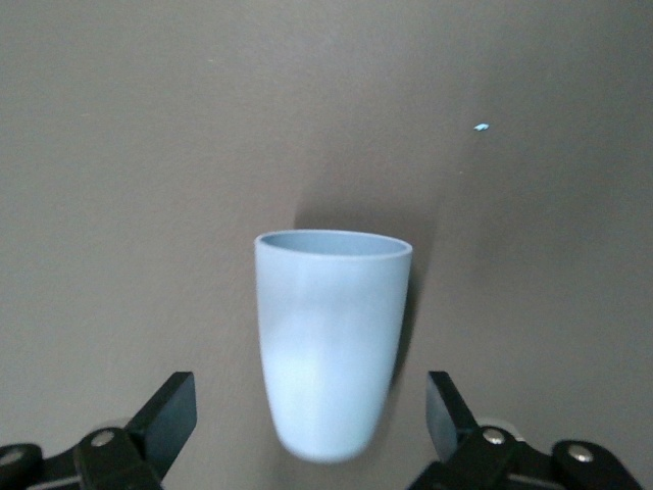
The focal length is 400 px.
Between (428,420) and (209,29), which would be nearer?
(428,420)

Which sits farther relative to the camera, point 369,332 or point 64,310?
point 64,310

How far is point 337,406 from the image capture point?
7.99 inches

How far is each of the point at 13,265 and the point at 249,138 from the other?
0.17 meters

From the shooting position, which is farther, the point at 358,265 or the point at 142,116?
the point at 142,116

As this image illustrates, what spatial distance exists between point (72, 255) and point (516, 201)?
27.5 centimetres

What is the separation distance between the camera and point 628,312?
0.23 metres

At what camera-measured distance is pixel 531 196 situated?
23.2 cm

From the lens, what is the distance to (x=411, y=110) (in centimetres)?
23.2

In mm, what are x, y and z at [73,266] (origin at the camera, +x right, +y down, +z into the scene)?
(-162, 13, 248)

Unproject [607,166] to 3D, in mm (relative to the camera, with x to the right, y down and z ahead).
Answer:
(163, -47, 229)

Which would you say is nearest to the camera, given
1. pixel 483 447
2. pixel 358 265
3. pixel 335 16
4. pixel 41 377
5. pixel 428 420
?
pixel 483 447

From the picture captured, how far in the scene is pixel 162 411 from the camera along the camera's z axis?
0.405 feet

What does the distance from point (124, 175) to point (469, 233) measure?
8.39 inches

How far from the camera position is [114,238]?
0.24m

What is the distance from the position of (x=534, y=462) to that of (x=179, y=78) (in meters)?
0.25

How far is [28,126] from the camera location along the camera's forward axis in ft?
0.80

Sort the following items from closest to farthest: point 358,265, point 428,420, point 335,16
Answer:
point 428,420 < point 358,265 < point 335,16

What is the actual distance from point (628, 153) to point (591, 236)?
0.05 m

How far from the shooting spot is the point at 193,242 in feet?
0.80

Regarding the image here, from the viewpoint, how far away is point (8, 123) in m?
0.24

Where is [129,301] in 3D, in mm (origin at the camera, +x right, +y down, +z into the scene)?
(-126, 35, 248)

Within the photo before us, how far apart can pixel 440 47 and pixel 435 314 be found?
0.518ft
